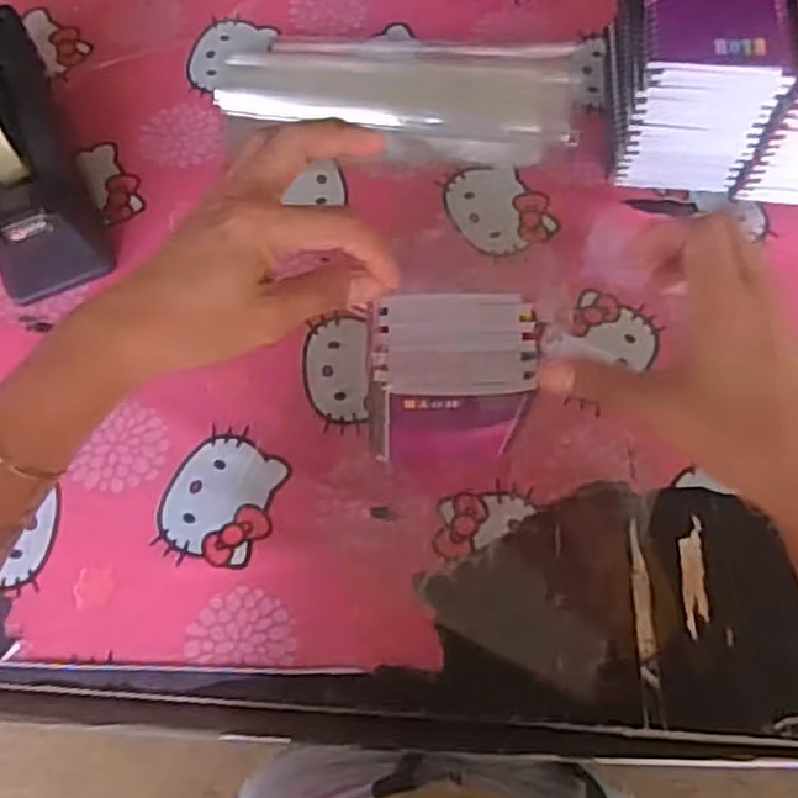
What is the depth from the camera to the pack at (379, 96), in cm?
71.8
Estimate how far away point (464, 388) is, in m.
0.490
